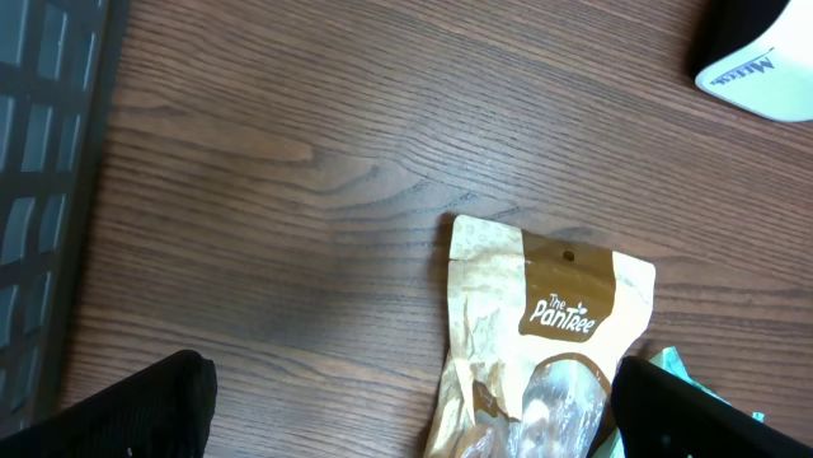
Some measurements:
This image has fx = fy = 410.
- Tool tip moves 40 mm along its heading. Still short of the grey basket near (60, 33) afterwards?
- Yes.
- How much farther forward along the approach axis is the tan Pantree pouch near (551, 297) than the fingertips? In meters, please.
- Roughly 0.12 m.
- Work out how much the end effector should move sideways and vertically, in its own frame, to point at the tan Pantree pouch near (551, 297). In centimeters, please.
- You'd move 8 cm right and 7 cm down.
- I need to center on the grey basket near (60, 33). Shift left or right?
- Pretty sure it's left.
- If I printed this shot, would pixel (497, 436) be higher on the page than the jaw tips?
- No.
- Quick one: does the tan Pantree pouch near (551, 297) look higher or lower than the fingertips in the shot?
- In the shot, the tan Pantree pouch near (551, 297) appears higher than the fingertips.
